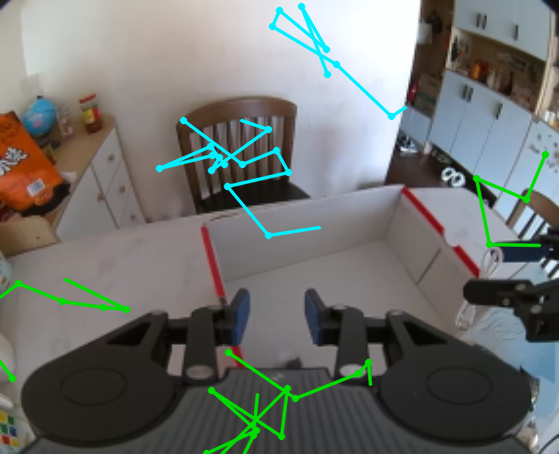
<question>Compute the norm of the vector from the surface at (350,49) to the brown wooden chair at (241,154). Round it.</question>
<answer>approx. 63 centimetres</answer>
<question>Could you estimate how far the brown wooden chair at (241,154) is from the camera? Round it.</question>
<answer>approx. 100 centimetres</answer>
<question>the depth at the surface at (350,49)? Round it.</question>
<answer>approx. 82 centimetres</answer>
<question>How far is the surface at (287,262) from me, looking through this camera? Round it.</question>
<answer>approx. 36 centimetres</answer>
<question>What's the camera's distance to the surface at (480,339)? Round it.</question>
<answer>approx. 27 centimetres</answer>
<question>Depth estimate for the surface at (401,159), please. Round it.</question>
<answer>approx. 226 centimetres</answer>
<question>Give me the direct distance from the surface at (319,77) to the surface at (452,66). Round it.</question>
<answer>approx. 194 centimetres</answer>
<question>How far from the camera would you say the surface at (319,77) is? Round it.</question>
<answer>approx. 89 centimetres</answer>
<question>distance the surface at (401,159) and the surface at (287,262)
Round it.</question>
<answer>approx. 237 centimetres</answer>
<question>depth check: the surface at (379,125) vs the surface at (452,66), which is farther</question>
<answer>the surface at (452,66)</answer>
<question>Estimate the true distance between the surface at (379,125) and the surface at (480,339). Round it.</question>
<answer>approx. 111 centimetres</answer>
